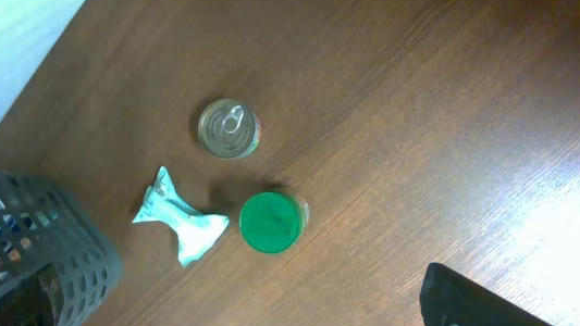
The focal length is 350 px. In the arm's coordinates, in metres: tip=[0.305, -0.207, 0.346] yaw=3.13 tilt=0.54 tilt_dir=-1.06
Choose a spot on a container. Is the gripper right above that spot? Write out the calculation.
Container: pixel (229, 122)
Spot straight below the gripper: (328, 189)
Gap right in the picture ≈ -0.119 m
Gap up in the picture ≈ 0.083 m
Picture right, in the arm's axes = (cos(yaw), sin(yaw)) = (cos(3.13), sin(3.13)) = (-1.000, 0.012)
Picture up, in the arm's axes = (-sin(yaw), cos(yaw)) = (-0.012, -1.000)
Move = gap right × picture right + gap up × picture up = -0.119 × (-1.000, 0.012) + 0.083 × (-0.012, -1.000) = (0.118, -0.084) m
New position = tip + move = (0.305, -0.207) + (0.118, -0.084) = (0.423, -0.291) m
Length of the move = √(0.118² + (-0.084)²) = 0.145 m
Lined up (within 0.02 m)? 0.145 ≥ 0.02, so no
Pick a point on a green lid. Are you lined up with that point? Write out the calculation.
Green lid: pixel (272, 223)
Spot straight below the gripper: (328, 189)
Gap right in the picture ≈ -0.052 m
Gap up in the picture ≈ -0.032 m
Picture right, in the arm's axes = (cos(yaw), sin(yaw)) = (cos(3.13), sin(3.13)) = (-1.000, 0.012)
Picture up, in the arm's axes = (-sin(yaw), cos(yaw)) = (-0.012, -1.000)
Move = gap right × picture right + gap up × picture up = -0.052 × (-1.000, 0.012) + (-0.032) × (-0.012, -1.000) = (0.052, 0.031) m
New position = tip + move = (0.305, -0.207) + (0.052, 0.031) = (0.357, -0.176) m
Length of the move = √(0.052² + 0.031²) = 0.061 m
Lined up (within 0.02 m)? 0.061 ≥ 0.02, so no
